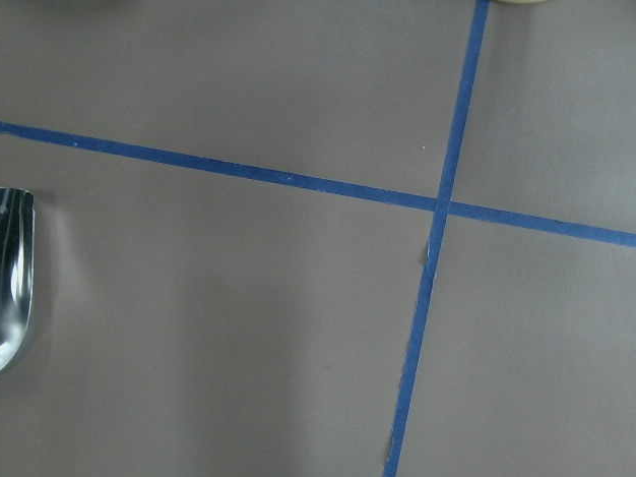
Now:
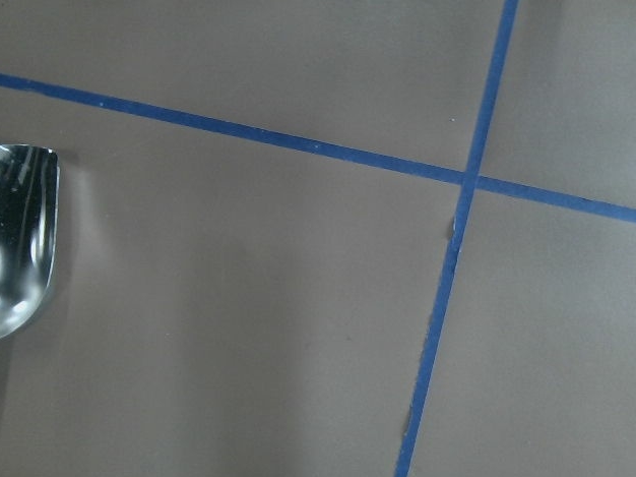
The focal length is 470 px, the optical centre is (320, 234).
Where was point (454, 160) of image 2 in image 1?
[426, 187]
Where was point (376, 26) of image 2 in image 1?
[344, 58]
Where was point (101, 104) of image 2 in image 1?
[75, 144]
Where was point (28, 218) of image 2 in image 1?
[7, 259]
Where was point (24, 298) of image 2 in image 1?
[6, 339]
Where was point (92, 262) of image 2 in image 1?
[73, 300]
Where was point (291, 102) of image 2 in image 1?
[262, 135]
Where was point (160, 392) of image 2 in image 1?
[144, 426]
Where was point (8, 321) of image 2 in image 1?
out of view
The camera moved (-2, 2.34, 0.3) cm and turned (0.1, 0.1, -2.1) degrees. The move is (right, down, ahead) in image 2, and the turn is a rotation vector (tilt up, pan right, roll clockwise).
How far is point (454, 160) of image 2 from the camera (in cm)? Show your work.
Match in image 1: (426, 187)
Lens distortion: small
Without the rotation = (426, 187) rotated by (-0.1, -0.1, 2.1) degrees = (427, 192)
Disparity in y = 192 - 160 = 32 px
Pixels from centre = 192 - 234 = -42 px
Depth = (focal length · move down - pixels from centre · move ahead) / disparity = (470 · 2.34 - (-42) · 0.3) / 32 = (1099.8 - (-12.6)) / 32 = 1112.4 / 32 = 34.8 cm
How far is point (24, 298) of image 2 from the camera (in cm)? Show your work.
Match in image 1: (6, 339)
Lens distortion: small
Without the rotation = (6, 339) rotated by (-0.1, -0.1, 2.1) degrees = (1, 328)
Disparity in y = 328 - 298 = 30 px
Pixels from centre = 328 - 234 = 94 px
Depth = (focal length · move down - pixels from centre · move ahead) / disparity = (470 · 2.34 - 94 · 0.3) / 30 = (1099.8 - 28.2) / 30 = 1071.6 / 30 = 35.7 cm
